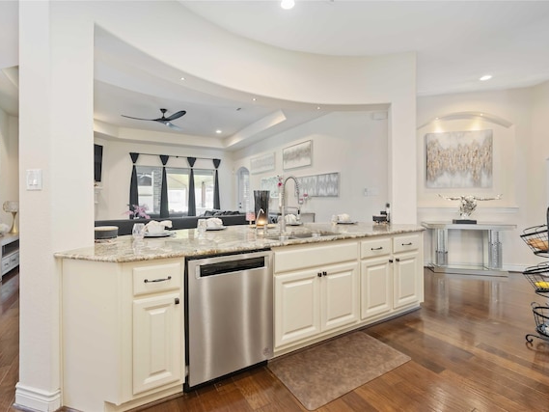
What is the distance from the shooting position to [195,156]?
342 inches

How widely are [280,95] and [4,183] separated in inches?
209

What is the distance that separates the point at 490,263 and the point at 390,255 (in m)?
2.88

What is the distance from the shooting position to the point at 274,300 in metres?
1.92

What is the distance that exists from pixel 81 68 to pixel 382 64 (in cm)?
315

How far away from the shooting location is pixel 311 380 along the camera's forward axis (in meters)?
1.78

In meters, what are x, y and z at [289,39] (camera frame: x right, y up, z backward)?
(0.16, 1.80, -2.98)

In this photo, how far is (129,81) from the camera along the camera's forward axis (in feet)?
13.3

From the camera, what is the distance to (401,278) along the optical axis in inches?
106

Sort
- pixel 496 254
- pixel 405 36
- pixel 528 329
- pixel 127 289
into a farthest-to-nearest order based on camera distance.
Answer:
1. pixel 496 254
2. pixel 405 36
3. pixel 528 329
4. pixel 127 289

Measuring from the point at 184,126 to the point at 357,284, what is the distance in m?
6.18

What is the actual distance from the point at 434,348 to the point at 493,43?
3.38 metres

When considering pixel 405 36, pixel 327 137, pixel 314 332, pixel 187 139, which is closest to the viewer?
pixel 314 332

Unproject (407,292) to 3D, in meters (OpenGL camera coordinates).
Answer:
(1.30, -0.85, -2.76)

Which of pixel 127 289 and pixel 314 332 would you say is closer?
pixel 127 289

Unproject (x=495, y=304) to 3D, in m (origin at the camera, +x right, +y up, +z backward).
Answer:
(2.39, -1.07, -3.09)

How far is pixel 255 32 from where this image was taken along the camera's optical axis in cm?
282

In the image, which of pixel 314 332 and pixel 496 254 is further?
pixel 496 254

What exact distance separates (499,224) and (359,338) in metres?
3.37

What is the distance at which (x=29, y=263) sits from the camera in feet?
4.91

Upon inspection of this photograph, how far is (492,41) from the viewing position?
3189 millimetres

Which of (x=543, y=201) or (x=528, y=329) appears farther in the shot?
(x=543, y=201)

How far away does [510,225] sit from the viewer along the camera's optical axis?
13.7 ft
